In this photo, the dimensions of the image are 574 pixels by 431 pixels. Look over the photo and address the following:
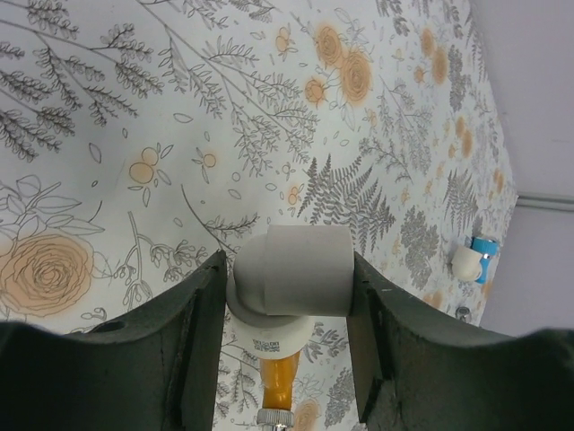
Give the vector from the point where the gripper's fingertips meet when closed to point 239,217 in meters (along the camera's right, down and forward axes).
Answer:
(-0.033, -0.019, 0.088)

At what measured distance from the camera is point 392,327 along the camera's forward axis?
0.082m

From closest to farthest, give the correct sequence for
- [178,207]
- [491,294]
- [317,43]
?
[178,207]
[317,43]
[491,294]

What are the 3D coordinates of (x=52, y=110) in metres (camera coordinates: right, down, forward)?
(-0.106, -0.047, 0.154)

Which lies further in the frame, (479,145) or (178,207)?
(479,145)

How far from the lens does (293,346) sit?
14.5 cm

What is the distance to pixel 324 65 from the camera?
0.273m

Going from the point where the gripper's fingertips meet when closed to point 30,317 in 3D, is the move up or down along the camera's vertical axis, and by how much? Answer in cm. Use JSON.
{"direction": "down", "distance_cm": 2.7}

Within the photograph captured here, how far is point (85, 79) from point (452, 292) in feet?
1.860

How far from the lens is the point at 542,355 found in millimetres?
39

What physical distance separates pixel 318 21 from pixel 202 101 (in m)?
0.121

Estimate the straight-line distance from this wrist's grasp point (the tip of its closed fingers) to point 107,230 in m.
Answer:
0.098

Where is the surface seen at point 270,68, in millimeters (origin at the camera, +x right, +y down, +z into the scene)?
(-15, -100, 236)

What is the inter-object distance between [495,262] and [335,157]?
606mm

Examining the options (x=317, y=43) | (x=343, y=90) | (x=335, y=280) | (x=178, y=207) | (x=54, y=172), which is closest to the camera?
(x=335, y=280)

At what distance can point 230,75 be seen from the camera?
0.215 m

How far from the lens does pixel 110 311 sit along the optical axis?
18.5 centimetres

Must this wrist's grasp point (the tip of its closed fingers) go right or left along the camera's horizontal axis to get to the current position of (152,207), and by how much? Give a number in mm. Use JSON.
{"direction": "left", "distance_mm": 75}

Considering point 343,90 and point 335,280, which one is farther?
point 343,90

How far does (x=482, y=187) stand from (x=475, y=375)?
0.623 m

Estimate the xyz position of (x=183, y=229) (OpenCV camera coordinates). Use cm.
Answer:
(-6.5, 0.8, 20.8)

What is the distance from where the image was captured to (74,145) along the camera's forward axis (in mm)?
162

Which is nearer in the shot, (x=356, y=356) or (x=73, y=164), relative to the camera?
(x=356, y=356)

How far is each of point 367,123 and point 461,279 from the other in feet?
1.265

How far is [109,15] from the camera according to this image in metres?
0.164

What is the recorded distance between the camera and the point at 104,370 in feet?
0.163

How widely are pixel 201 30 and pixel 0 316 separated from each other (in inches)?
6.81
